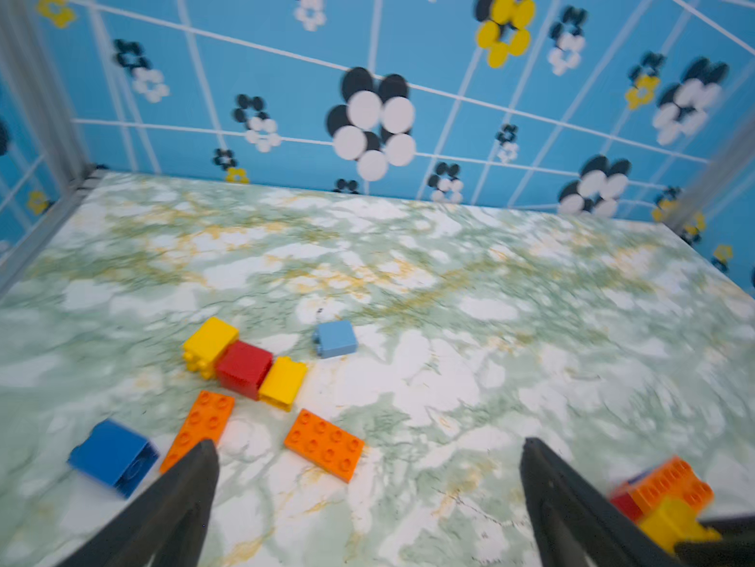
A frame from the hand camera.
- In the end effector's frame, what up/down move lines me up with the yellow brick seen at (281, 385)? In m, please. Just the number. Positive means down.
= 0.138
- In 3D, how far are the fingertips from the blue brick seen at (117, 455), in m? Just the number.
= 0.233
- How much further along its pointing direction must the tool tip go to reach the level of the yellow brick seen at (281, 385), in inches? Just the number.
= 6.5
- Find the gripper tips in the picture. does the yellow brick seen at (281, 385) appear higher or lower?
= higher
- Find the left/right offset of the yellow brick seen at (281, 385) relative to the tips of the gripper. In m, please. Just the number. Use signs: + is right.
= -0.076
